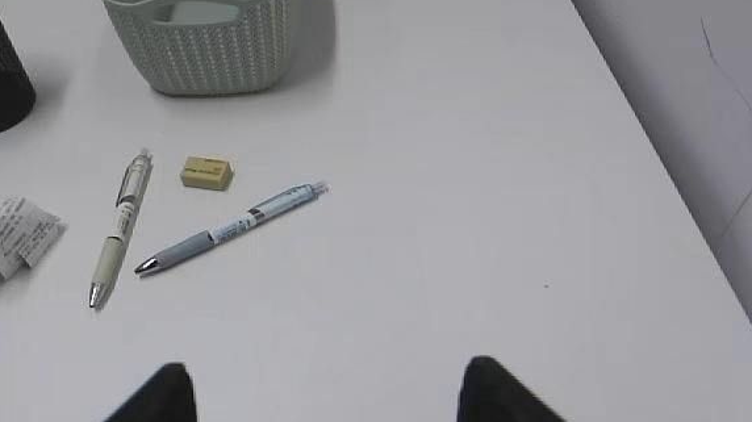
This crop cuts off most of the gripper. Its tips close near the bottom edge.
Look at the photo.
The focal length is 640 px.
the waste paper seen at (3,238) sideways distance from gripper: 20 cm left
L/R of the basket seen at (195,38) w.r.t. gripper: Left
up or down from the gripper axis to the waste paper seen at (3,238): Down
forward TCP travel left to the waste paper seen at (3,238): 29 cm
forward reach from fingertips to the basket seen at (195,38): 41 cm
